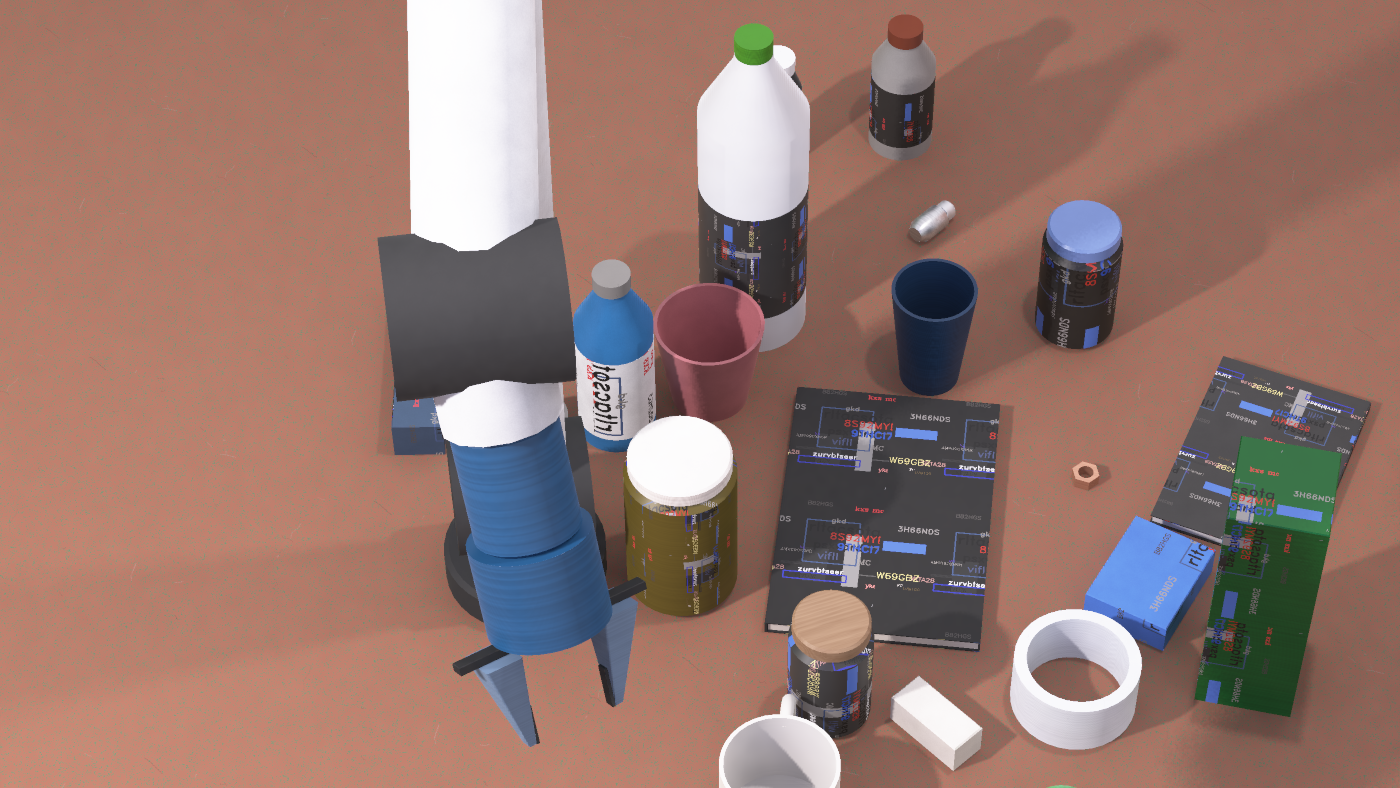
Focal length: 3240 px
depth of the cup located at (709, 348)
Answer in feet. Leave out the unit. 8.7
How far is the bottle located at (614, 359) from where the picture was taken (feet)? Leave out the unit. 8.3
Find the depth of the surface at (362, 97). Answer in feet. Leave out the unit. 9.4
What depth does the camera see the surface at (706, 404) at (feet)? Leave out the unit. 8.5
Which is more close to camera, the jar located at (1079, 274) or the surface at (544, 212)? surface at (544, 212)
